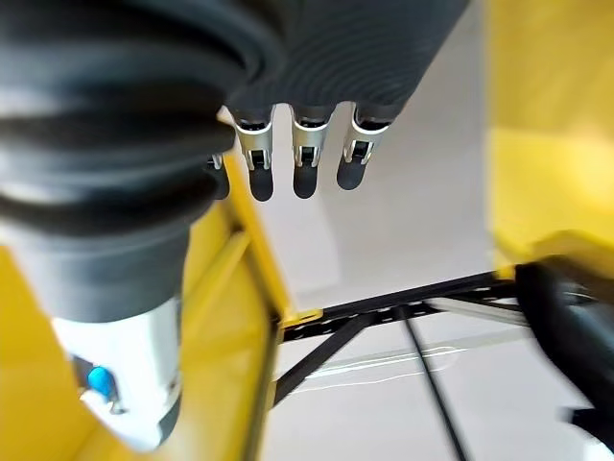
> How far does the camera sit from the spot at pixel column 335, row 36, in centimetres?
The spot at pixel column 335, row 36 sits about 6.3 centimetres away.
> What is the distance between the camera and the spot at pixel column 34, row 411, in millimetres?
That's 173 millimetres.
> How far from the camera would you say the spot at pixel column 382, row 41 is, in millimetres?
Depth: 66 millimetres.
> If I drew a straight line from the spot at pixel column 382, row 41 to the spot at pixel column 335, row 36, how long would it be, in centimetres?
Best guess: 1.1 centimetres.
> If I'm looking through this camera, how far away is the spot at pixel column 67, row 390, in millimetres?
It's roughly 195 millimetres from the lens.
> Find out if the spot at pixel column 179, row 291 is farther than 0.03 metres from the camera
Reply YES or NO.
YES
